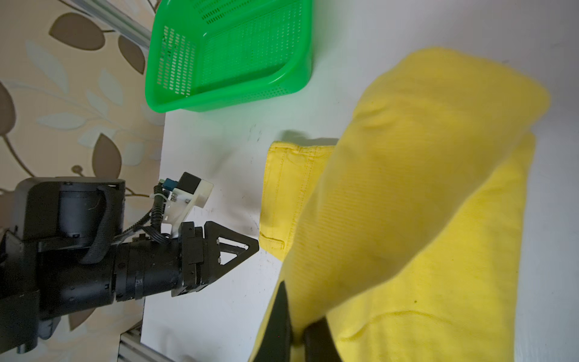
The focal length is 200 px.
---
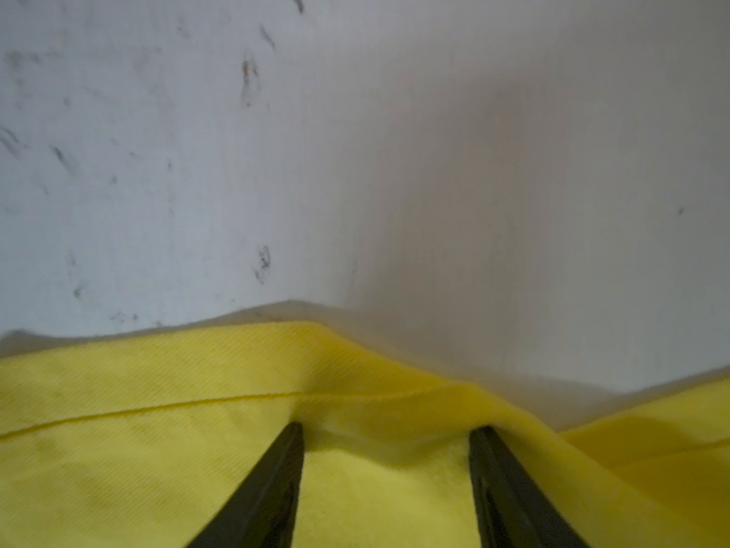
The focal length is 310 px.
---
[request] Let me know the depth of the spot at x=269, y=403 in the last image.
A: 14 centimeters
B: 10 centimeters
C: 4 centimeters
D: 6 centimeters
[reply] B
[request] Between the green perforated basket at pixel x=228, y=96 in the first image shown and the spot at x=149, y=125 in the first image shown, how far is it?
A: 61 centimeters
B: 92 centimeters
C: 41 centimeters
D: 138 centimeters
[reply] C
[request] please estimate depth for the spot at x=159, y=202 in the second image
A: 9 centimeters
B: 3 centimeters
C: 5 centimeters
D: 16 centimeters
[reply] A
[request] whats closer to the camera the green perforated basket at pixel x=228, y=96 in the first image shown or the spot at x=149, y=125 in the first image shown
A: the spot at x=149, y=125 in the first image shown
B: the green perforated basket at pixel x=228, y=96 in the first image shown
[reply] B
